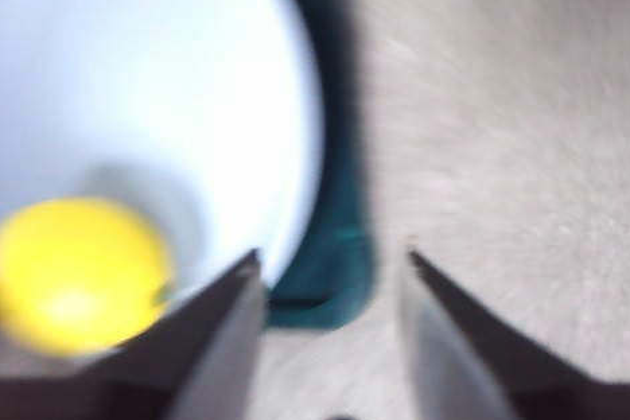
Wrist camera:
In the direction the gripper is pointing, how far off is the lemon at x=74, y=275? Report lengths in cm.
8.5 centimetres in the pointing direction.
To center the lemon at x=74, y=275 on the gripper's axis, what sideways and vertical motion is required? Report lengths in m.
Go 0.094 metres left and 0.052 metres down.
